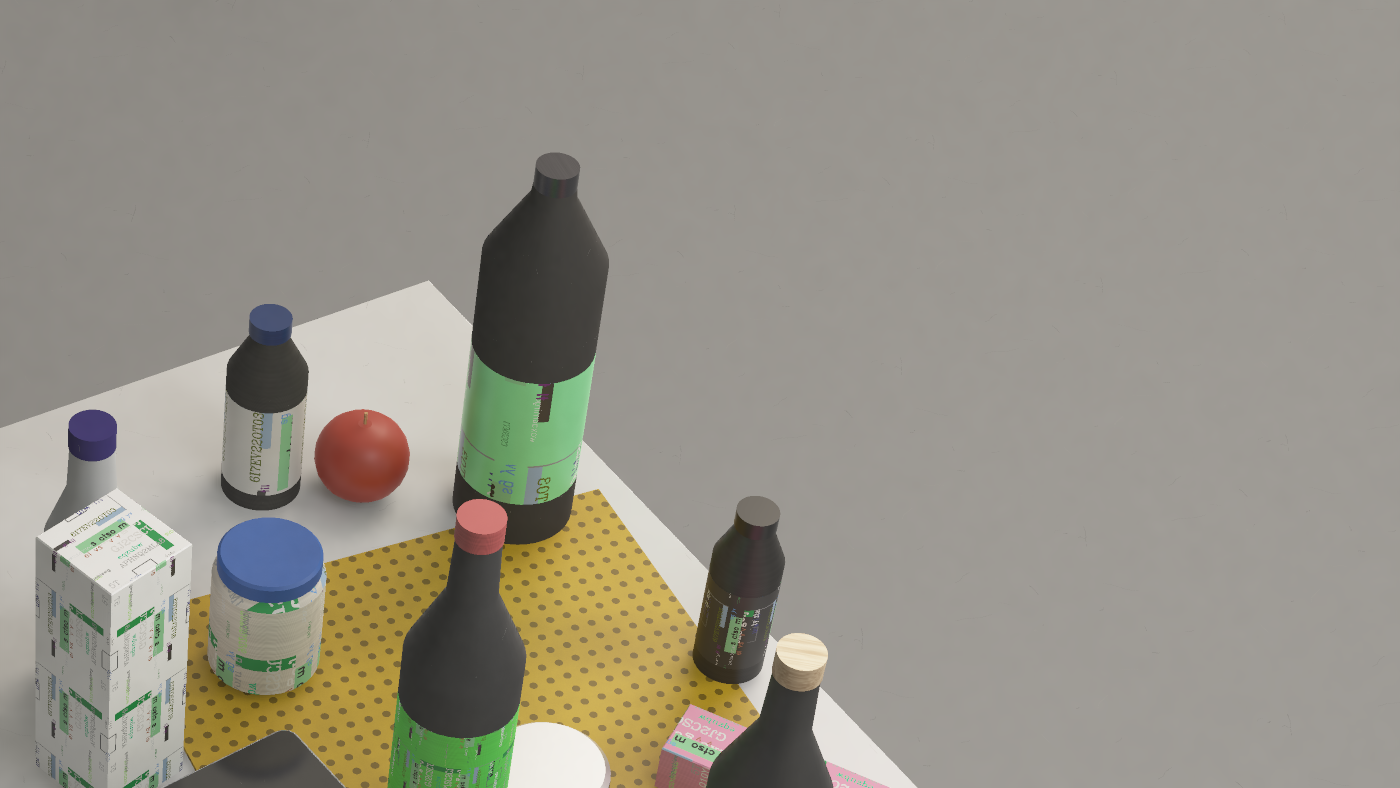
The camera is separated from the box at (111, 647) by 6.2 ft.
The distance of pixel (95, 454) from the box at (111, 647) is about 0.4 ft.
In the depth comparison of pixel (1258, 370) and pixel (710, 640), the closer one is pixel (710, 640).
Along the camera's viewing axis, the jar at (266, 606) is 6.6 ft out.
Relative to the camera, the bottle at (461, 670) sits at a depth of 6.1 ft.
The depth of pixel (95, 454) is 6.3 ft.
